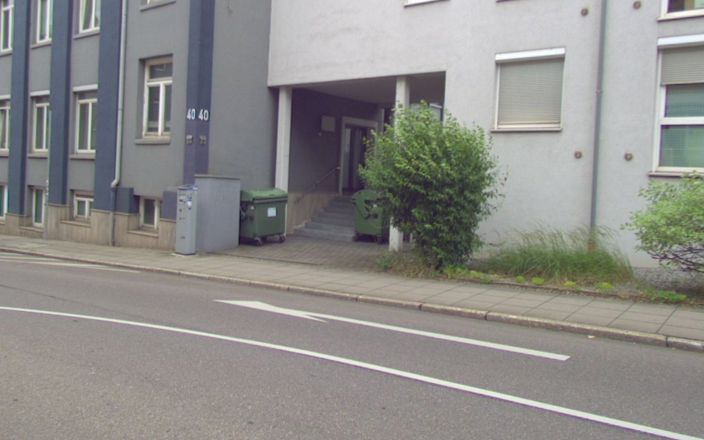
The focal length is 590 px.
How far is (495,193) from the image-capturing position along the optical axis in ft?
42.6

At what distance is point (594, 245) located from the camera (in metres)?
11.9

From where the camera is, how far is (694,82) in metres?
11.2

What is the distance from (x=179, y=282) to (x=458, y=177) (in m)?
5.41

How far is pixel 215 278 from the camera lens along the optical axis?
11131 millimetres

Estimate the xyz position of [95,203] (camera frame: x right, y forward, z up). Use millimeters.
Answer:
(-7766, 17145, 465)

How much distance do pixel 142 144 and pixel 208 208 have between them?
3331 millimetres

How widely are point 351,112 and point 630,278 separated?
11.8 m

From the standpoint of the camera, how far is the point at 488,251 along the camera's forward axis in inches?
515

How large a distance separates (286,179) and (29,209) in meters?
10.3

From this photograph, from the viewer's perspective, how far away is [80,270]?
12282mm

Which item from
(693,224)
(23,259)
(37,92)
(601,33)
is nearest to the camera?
(693,224)

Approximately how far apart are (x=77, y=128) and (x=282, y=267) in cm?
1035

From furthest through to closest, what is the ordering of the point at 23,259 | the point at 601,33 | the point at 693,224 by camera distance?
1. the point at 23,259
2. the point at 601,33
3. the point at 693,224

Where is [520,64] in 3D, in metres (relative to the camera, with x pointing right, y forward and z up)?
(3.52, 12.74, 3.19)

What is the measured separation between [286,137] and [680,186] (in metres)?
10.0

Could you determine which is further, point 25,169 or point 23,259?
point 25,169

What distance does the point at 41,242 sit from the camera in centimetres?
1854

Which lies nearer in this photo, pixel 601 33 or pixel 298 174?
pixel 601 33

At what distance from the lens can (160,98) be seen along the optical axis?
627 inches

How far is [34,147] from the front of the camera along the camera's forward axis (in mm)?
20068

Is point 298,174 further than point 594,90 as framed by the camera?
Yes

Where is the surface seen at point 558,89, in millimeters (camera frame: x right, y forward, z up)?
(4128, 12344, 2580)
